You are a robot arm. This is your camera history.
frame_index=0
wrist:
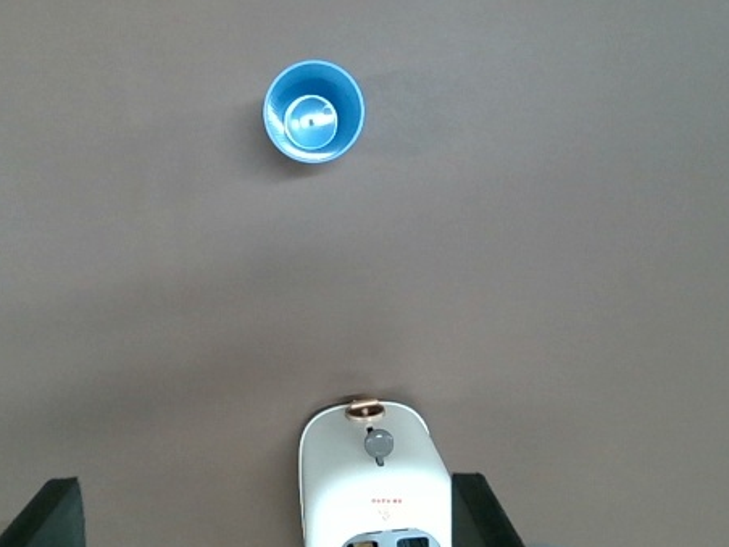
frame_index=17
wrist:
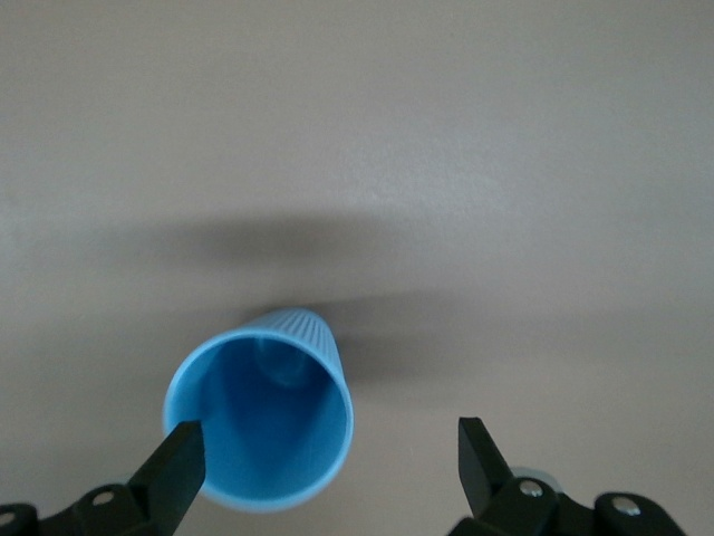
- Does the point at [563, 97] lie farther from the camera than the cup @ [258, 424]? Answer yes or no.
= yes
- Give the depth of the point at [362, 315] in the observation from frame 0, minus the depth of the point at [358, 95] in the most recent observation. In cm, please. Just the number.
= 37.5
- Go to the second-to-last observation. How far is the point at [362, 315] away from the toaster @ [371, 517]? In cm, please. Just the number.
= 20.7
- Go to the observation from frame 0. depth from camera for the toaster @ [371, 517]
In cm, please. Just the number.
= 51.6
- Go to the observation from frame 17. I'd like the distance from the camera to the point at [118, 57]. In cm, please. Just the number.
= 27.3
